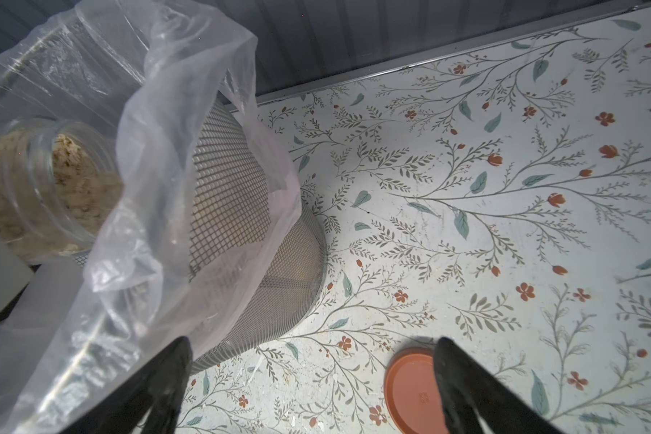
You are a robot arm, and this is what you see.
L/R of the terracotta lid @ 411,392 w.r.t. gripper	right
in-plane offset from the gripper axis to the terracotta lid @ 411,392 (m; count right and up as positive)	0.11, -0.20
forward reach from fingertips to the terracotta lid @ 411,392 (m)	0.10
